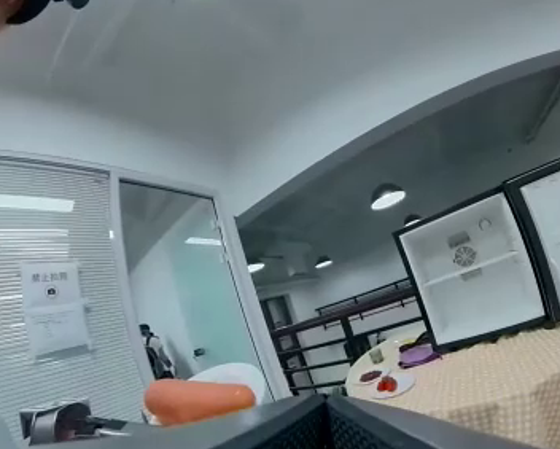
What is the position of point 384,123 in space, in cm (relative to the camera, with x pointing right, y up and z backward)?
(66.0, 70.3, -151.4)

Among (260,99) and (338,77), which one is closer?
(338,77)

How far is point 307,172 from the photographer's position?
6.141ft

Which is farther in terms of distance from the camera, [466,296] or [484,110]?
[484,110]

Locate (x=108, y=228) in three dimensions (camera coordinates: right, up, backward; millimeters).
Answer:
(-1017, 19, -1356)

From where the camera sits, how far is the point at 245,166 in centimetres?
226.2

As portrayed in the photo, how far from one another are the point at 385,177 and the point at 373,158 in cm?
52.6

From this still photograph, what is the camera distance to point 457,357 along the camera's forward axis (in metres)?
0.51

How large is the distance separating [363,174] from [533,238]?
309.4 cm

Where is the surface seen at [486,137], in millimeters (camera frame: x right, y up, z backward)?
(2904, 1475, -2793)

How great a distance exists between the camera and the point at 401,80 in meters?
1.48

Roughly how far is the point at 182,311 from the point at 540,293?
7.352 ft

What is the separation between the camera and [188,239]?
81.93 inches

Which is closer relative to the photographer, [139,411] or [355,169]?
[139,411]

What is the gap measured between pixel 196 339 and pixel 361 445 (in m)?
2.12

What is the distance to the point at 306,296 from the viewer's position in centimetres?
474.9

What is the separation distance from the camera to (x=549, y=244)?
394mm

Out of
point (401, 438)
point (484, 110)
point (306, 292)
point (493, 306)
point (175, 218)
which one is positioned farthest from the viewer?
point (306, 292)

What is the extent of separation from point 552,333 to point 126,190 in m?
2.33

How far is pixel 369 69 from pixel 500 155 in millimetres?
3338

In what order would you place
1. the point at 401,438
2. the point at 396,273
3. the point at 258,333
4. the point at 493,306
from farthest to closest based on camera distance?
the point at 396,273
the point at 258,333
the point at 493,306
the point at 401,438

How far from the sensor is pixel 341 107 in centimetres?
173.7

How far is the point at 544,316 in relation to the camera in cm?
38.7
